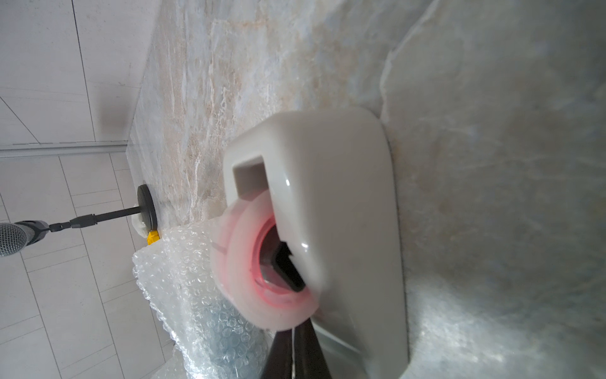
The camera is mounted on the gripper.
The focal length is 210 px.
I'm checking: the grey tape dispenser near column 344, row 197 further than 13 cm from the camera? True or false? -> false
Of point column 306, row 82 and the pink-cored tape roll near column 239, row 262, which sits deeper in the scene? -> point column 306, row 82
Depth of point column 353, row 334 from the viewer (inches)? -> ~3 in
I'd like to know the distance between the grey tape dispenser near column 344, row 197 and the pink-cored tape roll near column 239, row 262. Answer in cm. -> ~4 cm
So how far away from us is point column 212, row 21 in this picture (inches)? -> ~7 in
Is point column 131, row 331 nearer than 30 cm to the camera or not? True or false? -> false
